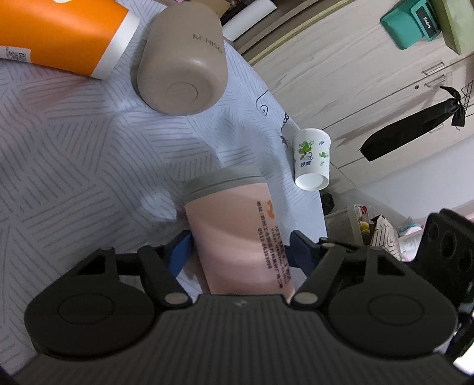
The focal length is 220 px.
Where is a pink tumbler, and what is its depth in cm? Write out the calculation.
Position in the image: (227, 203)
Edges: (197, 249), (277, 228)
Size in the image = sqrt((277 - 197)^2 + (249 - 228)^2) = 83 px
True size: about 5.2 cm
Depth = focal length * true size / size in the image = 220 * 5.2 / 83 = 13.8 cm
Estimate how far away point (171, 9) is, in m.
0.153
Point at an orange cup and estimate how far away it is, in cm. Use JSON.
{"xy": [79, 36], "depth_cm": 8.7}
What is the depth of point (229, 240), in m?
0.125
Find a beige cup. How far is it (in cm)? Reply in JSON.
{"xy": [181, 78], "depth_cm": 14.1}
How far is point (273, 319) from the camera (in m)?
0.051
